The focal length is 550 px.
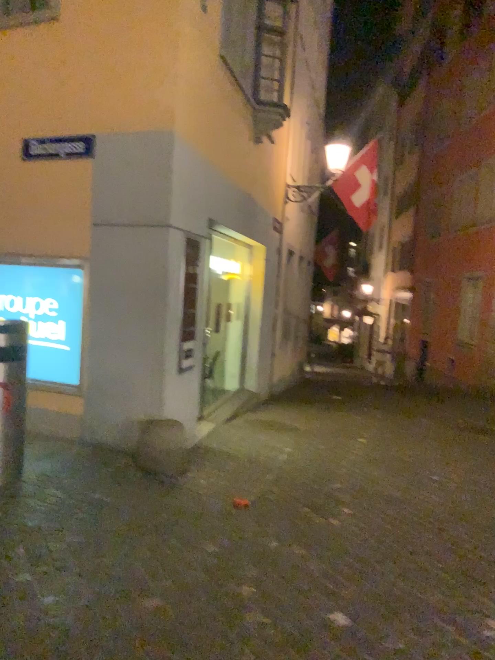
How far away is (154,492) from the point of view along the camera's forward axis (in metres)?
4.24

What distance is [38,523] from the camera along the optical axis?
11.5ft

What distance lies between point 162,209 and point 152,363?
4.47 ft

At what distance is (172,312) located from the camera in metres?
4.82

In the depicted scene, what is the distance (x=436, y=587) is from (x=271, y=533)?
1073 mm

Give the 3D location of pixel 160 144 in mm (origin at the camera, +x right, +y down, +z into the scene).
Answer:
(-757, -1558, 4812)

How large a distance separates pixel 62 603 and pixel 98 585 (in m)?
0.22

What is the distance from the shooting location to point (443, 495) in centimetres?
468

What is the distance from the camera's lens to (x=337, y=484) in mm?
4773

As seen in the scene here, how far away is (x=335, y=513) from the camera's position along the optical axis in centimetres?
413

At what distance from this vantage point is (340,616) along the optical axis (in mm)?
2740

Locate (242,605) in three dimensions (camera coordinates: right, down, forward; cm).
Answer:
(-2, 143, 278)

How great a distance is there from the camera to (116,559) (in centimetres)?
315

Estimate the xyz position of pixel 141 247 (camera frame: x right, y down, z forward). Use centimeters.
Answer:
(-93, -67, 490)

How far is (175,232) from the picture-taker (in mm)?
4844

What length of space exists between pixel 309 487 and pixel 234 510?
2.88 ft

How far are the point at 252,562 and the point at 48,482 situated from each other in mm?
1805
